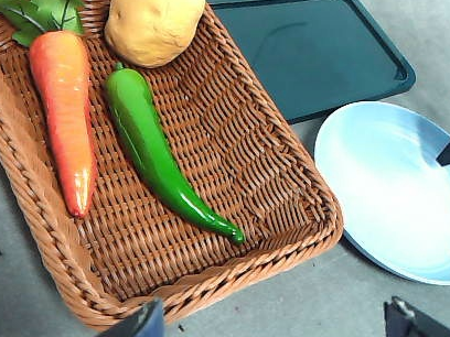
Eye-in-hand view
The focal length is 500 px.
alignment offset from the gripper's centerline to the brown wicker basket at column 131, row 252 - Left 9.7 centimetres, then down 7.1 centimetres
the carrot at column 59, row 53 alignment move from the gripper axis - Left 14.9 centimetres, then up 5.4 centimetres
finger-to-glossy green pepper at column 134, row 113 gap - 26.5 centimetres
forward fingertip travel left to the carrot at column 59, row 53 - 24.8 centimetres
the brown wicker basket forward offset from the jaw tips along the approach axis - 19.2 centimetres
